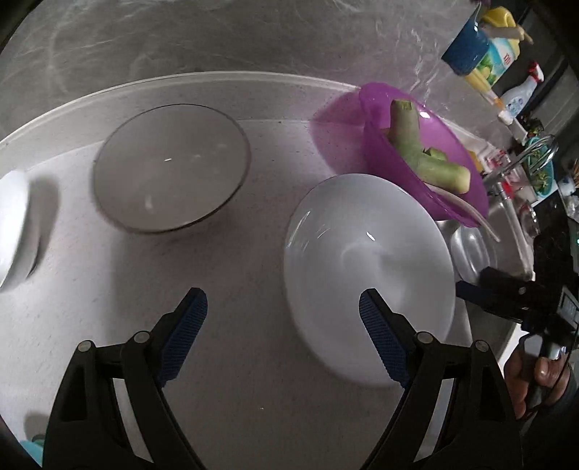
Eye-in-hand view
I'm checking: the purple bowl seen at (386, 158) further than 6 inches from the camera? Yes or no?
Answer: yes
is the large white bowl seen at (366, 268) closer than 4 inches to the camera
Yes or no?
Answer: no
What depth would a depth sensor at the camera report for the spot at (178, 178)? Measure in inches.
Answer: About 7.3 inches.
